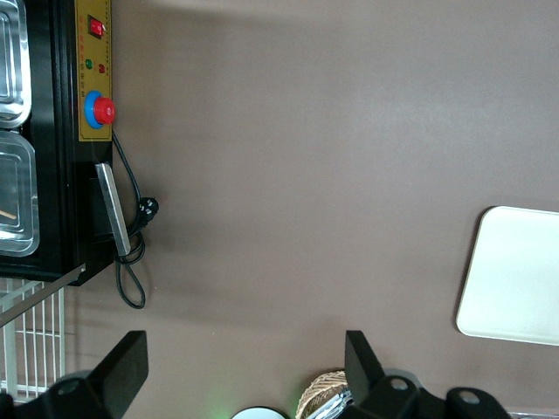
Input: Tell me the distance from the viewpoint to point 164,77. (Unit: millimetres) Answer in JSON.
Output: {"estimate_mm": 561}
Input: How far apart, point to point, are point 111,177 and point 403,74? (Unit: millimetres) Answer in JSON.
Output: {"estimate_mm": 486}
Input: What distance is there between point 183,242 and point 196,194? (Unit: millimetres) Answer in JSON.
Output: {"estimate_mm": 95}
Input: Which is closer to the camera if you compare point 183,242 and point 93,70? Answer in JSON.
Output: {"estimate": "point 93,70"}
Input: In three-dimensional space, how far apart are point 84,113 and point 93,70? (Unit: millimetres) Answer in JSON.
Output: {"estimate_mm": 70}
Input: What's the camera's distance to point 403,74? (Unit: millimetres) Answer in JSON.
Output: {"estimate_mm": 551}
